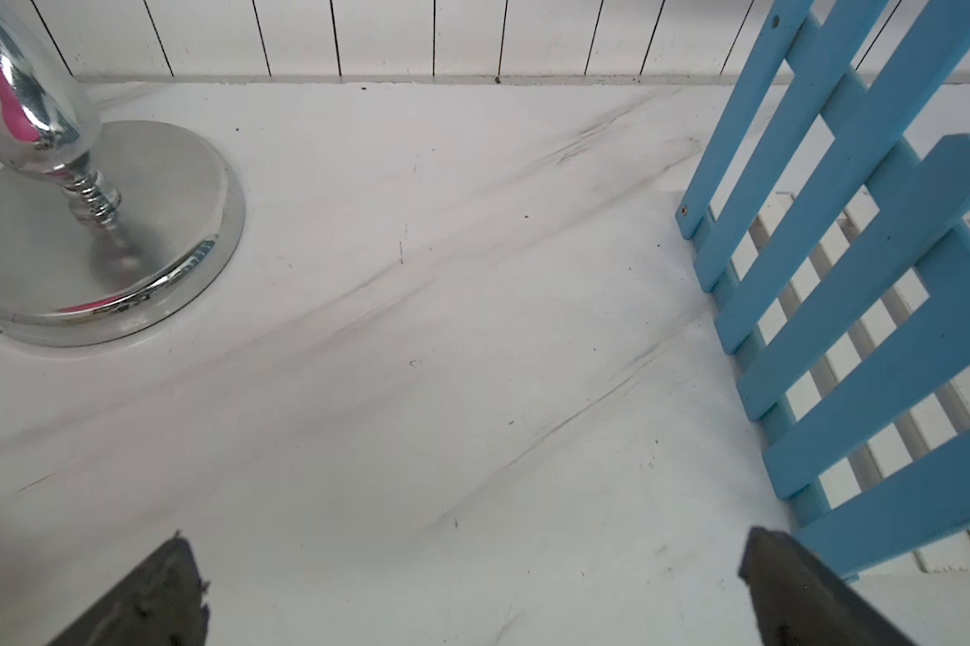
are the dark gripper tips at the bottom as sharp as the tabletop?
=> no, the gripper tips look blurry while the tabletop is fairly clear.
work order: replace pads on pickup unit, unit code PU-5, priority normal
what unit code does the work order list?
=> the work order lists unit code PU-5.
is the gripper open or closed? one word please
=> open
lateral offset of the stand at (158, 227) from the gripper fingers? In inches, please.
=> 6.6 left
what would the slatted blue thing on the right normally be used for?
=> it looks like a little picket fence, which is normally used to enclose or mark off an area.
